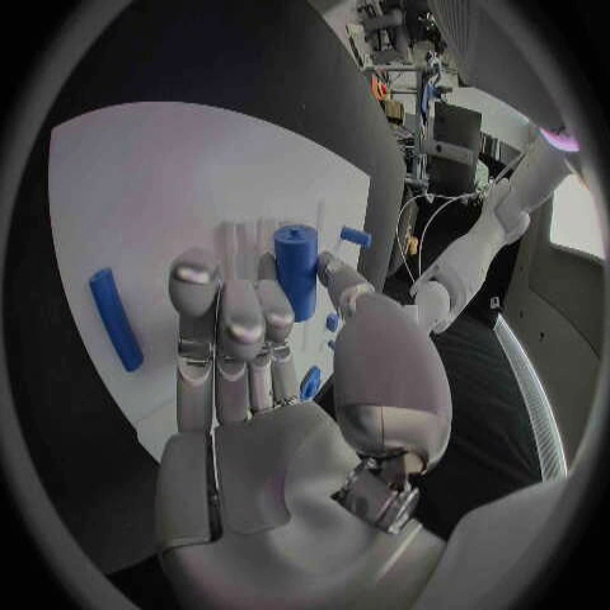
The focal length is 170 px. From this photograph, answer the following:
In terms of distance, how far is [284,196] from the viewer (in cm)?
14.4

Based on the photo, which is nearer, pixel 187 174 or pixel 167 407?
pixel 187 174

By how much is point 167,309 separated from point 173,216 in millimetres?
49

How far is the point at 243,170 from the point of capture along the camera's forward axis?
4.28 inches

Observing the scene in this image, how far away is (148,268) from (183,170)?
2.08 inches

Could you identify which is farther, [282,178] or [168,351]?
[282,178]

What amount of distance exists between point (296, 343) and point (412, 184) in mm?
1222

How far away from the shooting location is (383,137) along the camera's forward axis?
0.907 feet

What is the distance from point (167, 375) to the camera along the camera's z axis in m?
0.105

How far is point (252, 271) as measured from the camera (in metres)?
0.143

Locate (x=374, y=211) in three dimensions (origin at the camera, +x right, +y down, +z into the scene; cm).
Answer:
(16.4, -16.5, 34.1)

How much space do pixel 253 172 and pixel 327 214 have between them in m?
0.111

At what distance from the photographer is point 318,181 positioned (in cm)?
17.2

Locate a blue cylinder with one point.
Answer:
[295, 270]

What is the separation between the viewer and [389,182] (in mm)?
376

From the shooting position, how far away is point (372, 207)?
328mm

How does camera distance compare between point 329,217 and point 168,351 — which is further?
point 329,217

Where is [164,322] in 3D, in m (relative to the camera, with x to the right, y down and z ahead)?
(-0.094, 0.010, 0.096)
